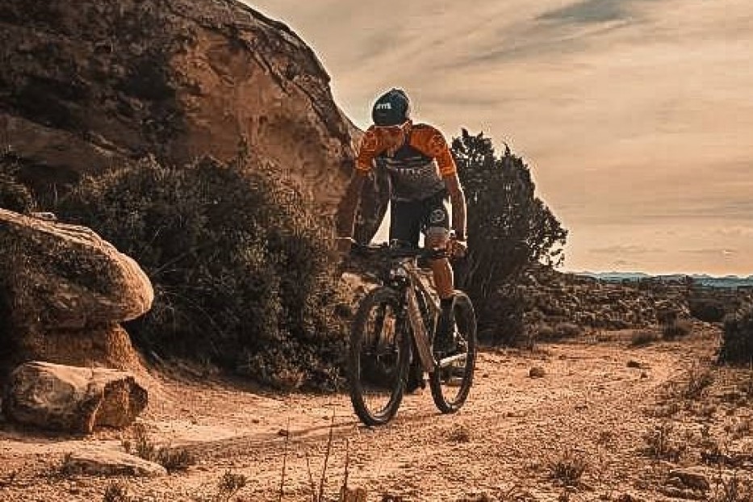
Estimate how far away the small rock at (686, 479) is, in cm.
559.8
